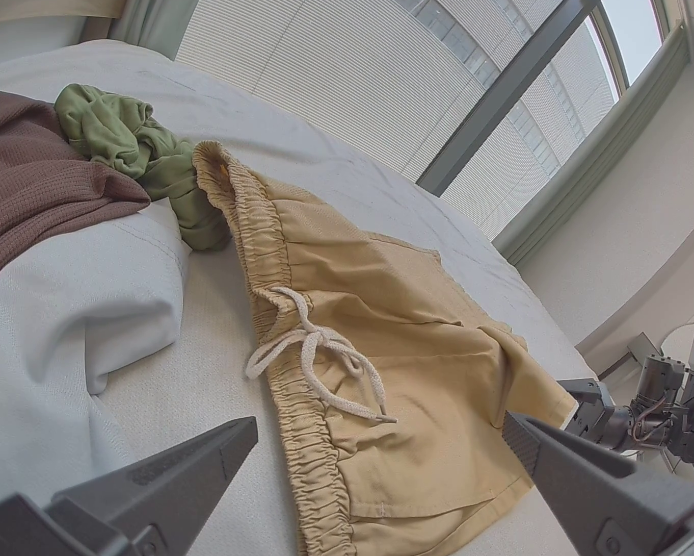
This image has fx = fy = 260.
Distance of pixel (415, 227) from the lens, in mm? roughly 612 millimetres
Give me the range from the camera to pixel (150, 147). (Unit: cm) roughly 17.9 centimetres
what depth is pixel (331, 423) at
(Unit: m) roughly 0.151 metres
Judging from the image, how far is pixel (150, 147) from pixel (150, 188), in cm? roughly 3.9 centimetres
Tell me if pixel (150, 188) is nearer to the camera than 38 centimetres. yes
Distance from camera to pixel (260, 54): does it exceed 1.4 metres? no
